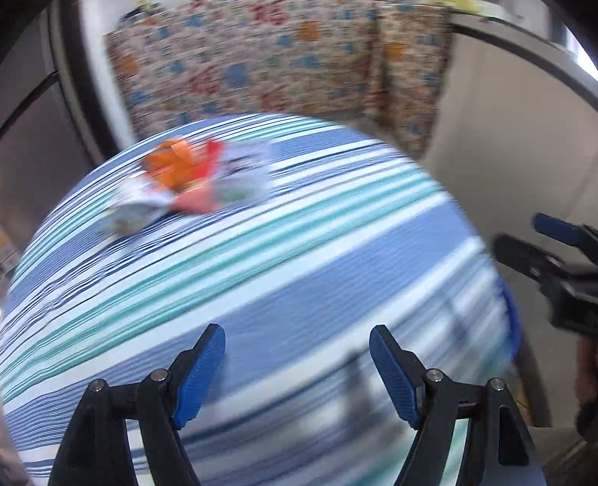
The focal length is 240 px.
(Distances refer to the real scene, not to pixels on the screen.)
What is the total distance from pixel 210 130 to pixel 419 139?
71.3 cm

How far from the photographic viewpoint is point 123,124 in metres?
0.587

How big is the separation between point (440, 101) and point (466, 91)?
0.122 metres

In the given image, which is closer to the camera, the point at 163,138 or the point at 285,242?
the point at 285,242

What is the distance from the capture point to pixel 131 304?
154 millimetres

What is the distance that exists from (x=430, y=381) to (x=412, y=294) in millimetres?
105

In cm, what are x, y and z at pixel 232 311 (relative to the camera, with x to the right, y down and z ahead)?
(-4.6, 4.6, 15.4)

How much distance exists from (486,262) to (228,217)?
0.253 metres

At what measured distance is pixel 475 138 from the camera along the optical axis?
0.512 m

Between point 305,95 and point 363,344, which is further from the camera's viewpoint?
point 305,95

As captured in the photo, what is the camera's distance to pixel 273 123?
35.8cm

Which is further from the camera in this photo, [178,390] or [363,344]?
[363,344]

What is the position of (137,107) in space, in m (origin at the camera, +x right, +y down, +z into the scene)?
(-0.556, -0.486, 0.586)

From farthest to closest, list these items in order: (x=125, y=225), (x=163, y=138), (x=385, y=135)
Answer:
1. (x=385, y=135)
2. (x=163, y=138)
3. (x=125, y=225)

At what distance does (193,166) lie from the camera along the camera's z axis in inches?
8.89

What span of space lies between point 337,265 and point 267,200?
3.79 inches

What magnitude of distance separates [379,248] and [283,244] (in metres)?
0.079

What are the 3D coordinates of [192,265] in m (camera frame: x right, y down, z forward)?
(-0.086, 0.017, 0.178)

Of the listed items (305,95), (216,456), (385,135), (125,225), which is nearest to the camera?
(216,456)

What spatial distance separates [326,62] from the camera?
2.261 ft

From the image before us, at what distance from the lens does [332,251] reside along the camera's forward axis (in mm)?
186

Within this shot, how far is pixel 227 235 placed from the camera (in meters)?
0.198

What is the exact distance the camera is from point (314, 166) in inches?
10.45
